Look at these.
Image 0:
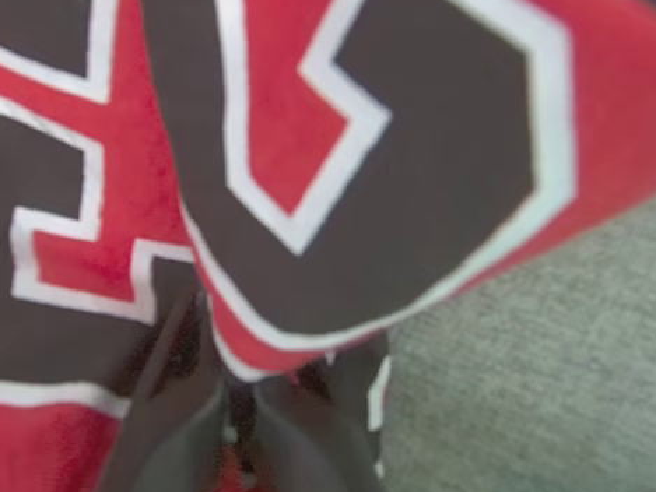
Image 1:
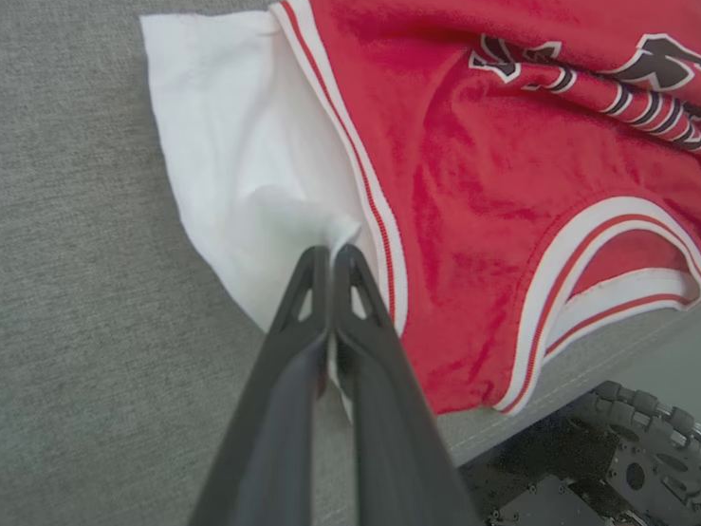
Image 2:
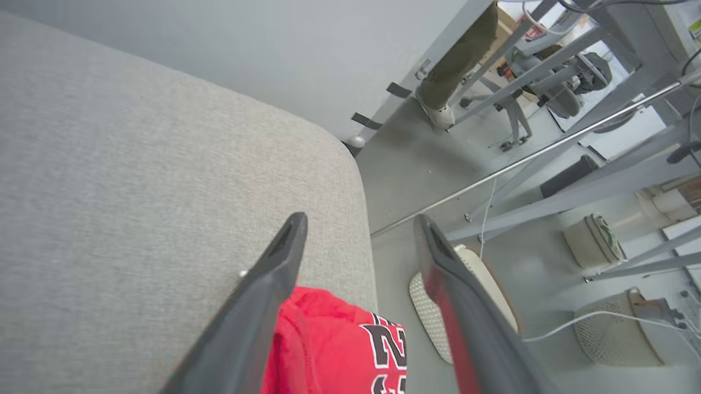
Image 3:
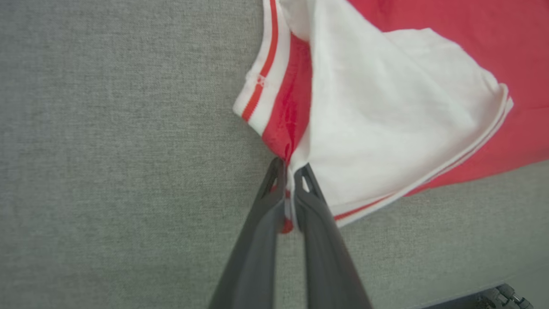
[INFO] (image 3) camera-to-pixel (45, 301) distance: 116 mm.
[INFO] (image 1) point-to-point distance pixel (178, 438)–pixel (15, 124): 114 mm.
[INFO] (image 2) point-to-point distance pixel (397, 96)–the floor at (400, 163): 633 mm.
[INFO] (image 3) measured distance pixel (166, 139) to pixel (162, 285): 80 mm.
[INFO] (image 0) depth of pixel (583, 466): 98 mm.
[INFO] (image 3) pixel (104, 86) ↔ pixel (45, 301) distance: 119 mm.
